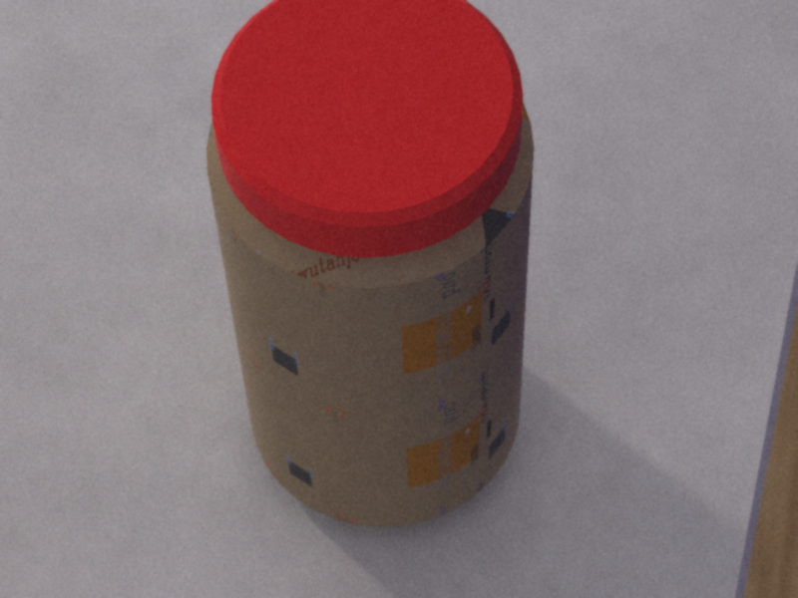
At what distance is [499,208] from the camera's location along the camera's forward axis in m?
0.438

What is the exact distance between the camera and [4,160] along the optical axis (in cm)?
59.1

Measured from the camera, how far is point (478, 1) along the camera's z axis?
61.5 cm

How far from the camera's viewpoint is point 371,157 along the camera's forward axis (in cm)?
42.4

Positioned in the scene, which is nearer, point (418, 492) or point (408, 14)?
point (408, 14)

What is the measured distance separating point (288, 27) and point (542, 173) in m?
0.158

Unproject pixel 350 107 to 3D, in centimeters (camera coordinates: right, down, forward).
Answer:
(-0.9, -3.7, 43.0)

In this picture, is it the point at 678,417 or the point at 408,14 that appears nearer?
the point at 408,14

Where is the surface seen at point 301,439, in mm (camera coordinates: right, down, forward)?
(-22, 32, 499)

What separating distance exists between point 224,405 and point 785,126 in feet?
0.553

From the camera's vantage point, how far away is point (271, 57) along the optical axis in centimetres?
43.6

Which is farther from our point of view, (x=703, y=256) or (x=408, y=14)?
(x=703, y=256)

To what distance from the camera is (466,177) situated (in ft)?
1.380

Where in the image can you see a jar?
(375, 248)

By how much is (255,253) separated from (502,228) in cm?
4.9

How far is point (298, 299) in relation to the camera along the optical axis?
0.442m

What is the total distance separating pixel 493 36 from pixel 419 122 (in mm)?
25

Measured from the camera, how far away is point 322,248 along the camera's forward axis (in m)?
0.427
